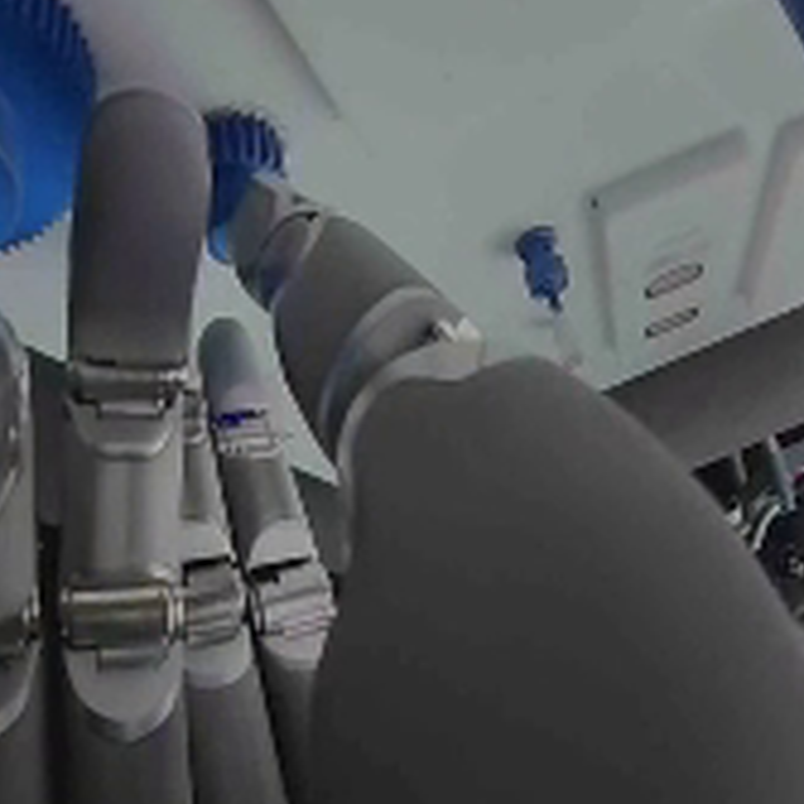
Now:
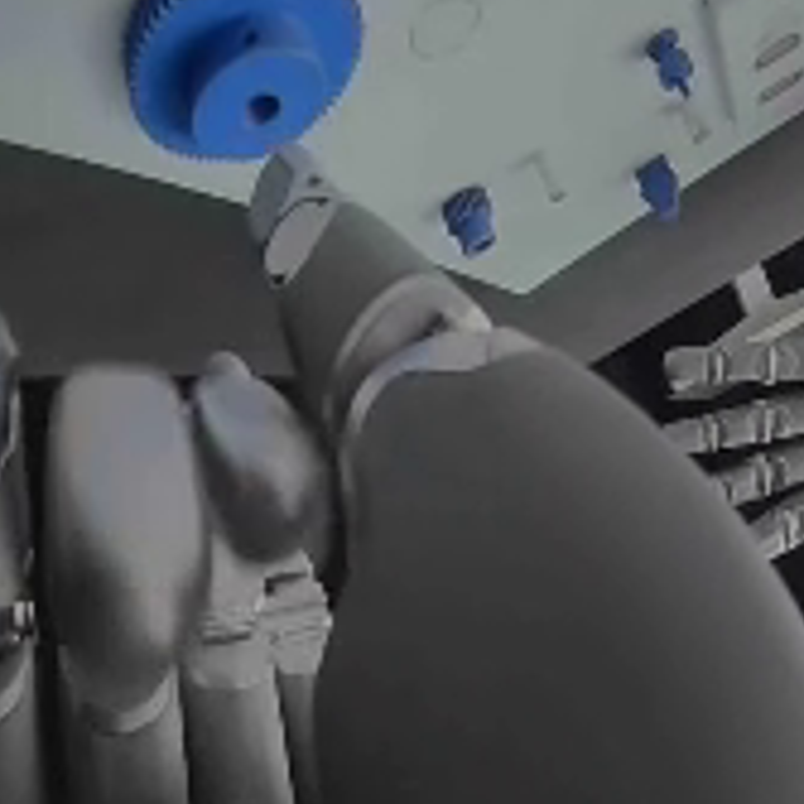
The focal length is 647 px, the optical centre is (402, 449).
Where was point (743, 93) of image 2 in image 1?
[628, 322]
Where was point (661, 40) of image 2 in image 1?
[535, 239]
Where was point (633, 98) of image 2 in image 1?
[490, 301]
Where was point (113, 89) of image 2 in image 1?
out of view
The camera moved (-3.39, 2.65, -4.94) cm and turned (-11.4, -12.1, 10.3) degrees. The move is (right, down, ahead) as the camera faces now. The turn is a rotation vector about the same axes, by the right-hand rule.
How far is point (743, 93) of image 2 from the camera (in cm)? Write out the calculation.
In image 1: (628, 322)
Lens distortion: too large to triangulate
Estimated depth ≈ 25.9 cm
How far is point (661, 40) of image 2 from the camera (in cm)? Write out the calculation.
In image 1: (535, 239)
Lens distortion: too large to triangulate
Estimated depth ≈ 21.3 cm
